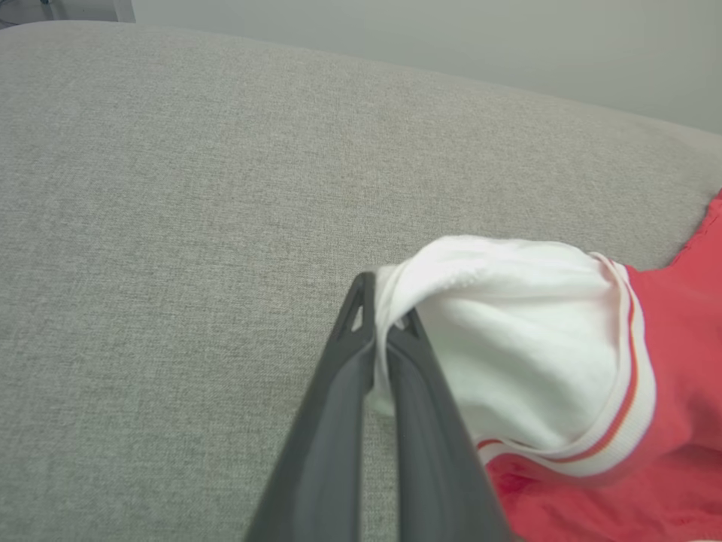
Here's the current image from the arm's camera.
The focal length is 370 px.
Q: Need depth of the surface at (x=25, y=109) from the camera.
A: Roughly 23.5 centimeters from the viewpoint.
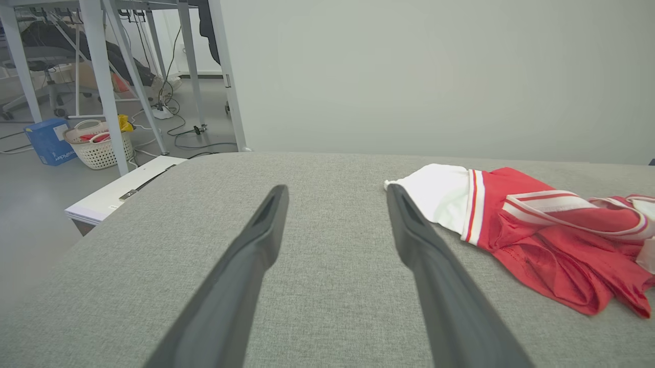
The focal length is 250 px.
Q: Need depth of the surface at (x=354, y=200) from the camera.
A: Roughly 33.2 centimeters from the viewpoint.
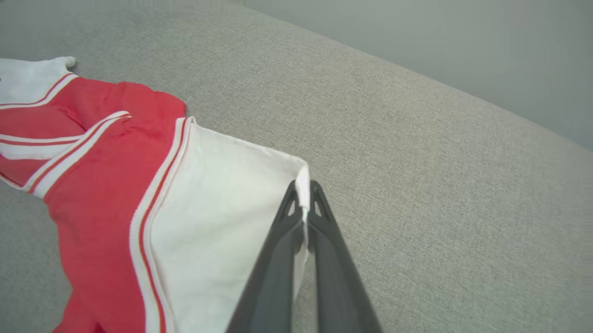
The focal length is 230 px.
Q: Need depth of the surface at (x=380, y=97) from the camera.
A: Roughly 27.7 centimeters from the viewpoint.
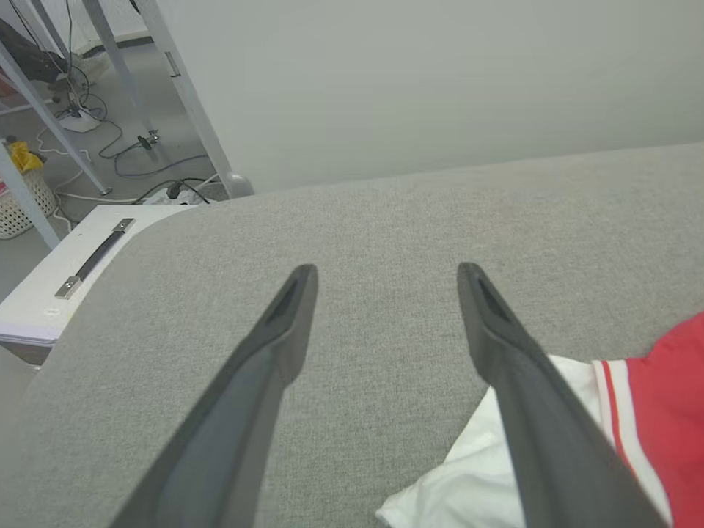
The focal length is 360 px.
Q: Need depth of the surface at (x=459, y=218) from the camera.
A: Roughly 31.9 centimeters from the viewpoint.
